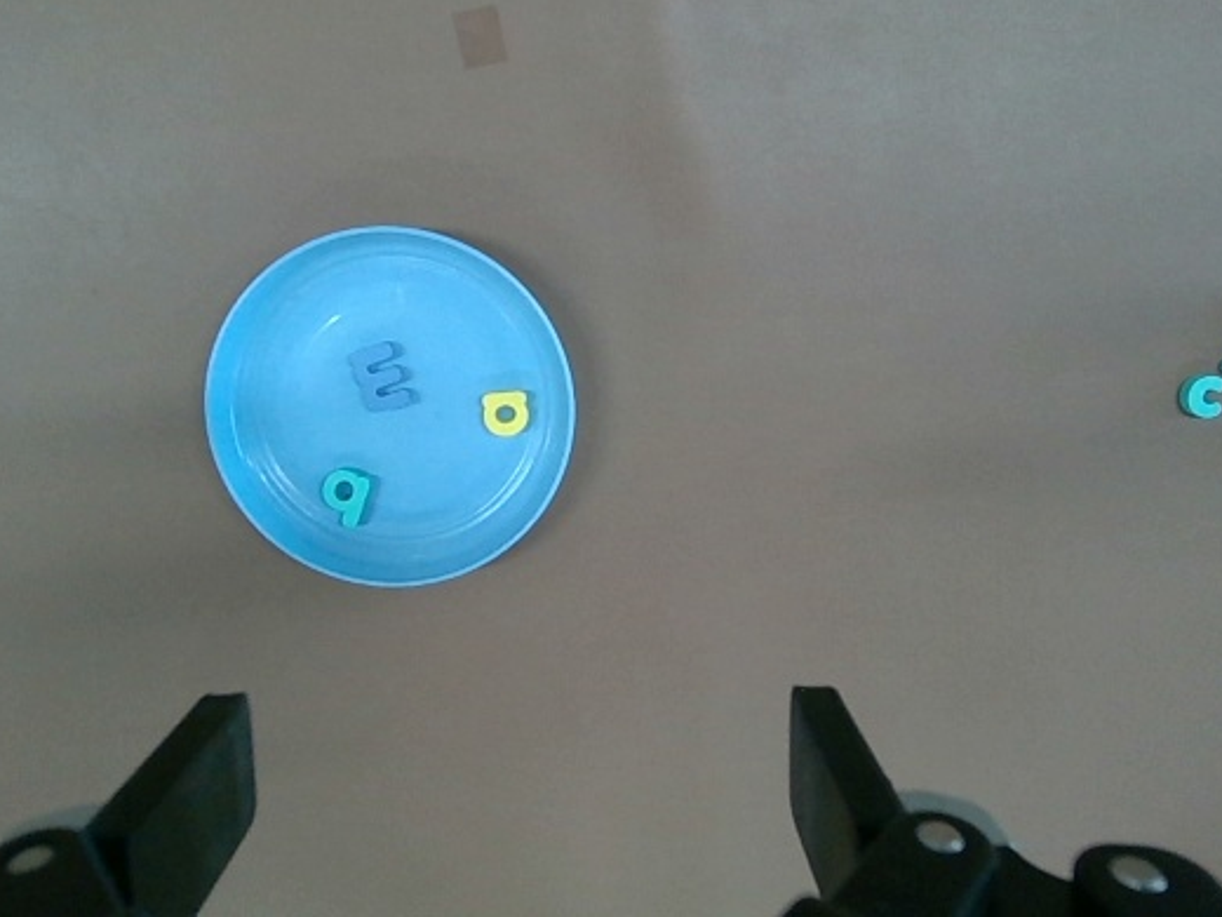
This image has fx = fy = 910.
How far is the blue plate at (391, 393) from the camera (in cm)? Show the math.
Real size ≈ 19.9 cm
Opposite edges: (205, 406), (574, 406)
Size in pixels = 574 − 205 = 369 px
Depth = focal length × real size ÷ size in pixels = 910 × 19.9 ÷ 369 = 49.1 cm
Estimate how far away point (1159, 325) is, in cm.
52.1
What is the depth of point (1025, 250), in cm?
51.2
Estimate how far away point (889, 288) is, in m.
0.51
